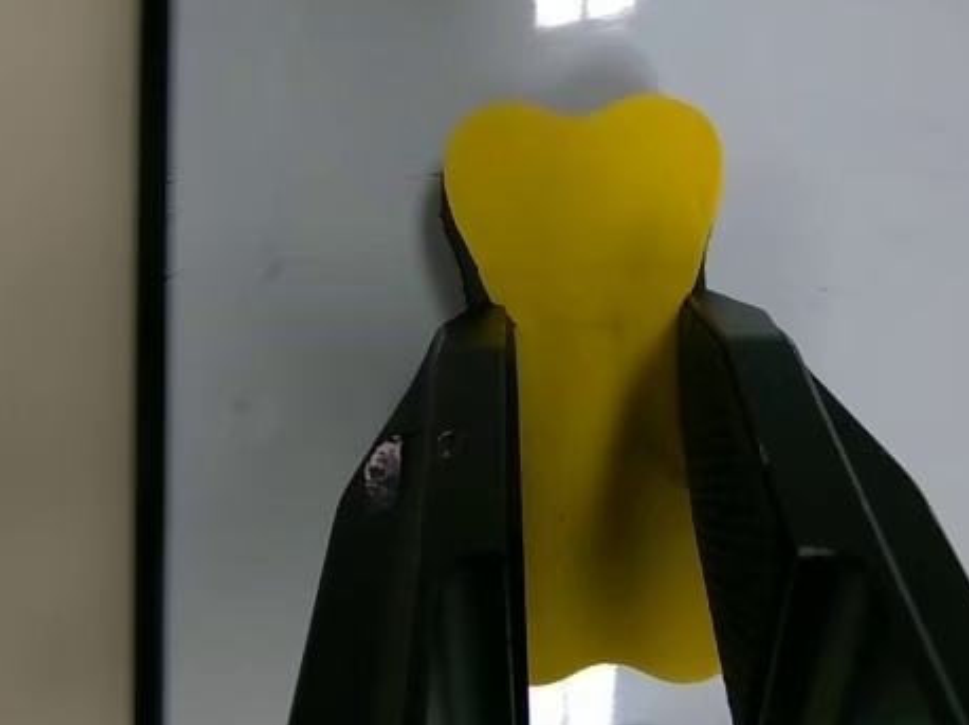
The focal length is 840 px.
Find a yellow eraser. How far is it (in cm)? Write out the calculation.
Position in the image: (584, 199)
Edge pixels: (583, 116), (590, 665)
Apparent size = sqrt((590 - 583)**2 + (665 - 116)**2) = 549 px
True size ~ 6.3 cm
Depth = focal length * true size / apparent size = 840 * 6.3 / 549 = 9.6 cm
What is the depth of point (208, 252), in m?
0.10
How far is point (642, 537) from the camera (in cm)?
9.4
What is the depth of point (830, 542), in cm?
6.2
